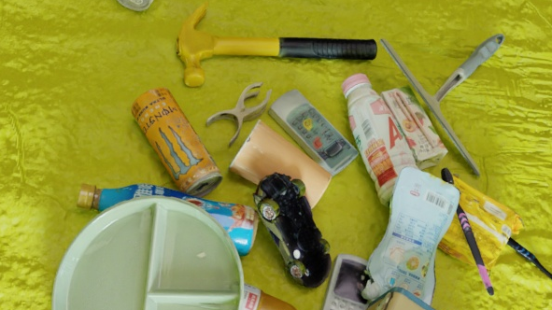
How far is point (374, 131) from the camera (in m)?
1.17
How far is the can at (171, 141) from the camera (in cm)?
110.8
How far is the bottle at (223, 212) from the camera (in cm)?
105.6
